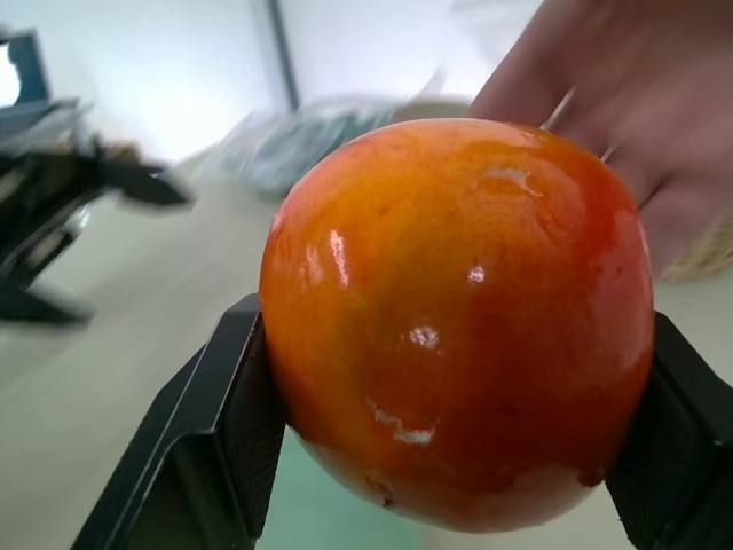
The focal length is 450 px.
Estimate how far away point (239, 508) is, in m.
0.063
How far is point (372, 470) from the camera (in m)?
0.065
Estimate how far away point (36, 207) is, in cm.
21.5
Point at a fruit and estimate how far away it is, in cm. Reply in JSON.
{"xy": [456, 283], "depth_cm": 5.9}
